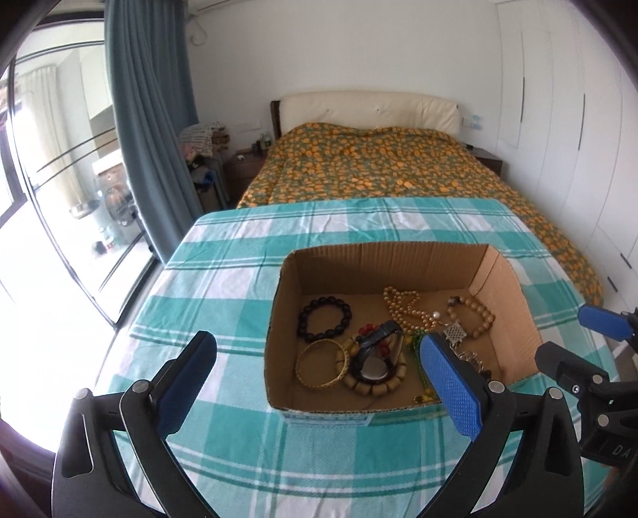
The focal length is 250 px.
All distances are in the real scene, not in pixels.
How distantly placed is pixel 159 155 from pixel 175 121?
2.459ft

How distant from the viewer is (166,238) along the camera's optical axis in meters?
1.56

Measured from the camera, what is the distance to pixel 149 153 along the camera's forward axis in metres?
1.21

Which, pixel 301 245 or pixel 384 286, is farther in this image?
pixel 301 245

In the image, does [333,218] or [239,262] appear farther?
[333,218]

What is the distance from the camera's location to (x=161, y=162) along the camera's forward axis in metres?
1.33

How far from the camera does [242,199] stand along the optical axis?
52.90 inches

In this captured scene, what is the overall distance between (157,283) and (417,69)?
8.285ft

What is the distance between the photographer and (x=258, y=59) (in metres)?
1.63

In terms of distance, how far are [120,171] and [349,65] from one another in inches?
90.52

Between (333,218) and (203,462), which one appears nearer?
(203,462)

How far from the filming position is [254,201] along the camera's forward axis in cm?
127.0

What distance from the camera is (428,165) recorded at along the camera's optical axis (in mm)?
1560

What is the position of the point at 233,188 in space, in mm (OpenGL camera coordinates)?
(-830, 748, -2266)

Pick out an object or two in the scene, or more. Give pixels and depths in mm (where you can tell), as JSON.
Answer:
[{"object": "table", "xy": [223, 287], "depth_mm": 411}, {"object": "watch", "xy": [376, 360], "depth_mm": 269}, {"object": "tan bead bracelet", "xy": [473, 317]}, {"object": "gold bangle", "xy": [321, 367]}, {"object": "dark bead bracelet", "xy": [325, 325]}, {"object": "cardboard box", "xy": [279, 319], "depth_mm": 268}]

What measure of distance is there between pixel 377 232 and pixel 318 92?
1.96m

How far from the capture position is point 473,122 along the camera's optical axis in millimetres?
1880

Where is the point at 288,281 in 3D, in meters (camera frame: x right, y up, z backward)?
(-0.035, -0.022, -0.307)
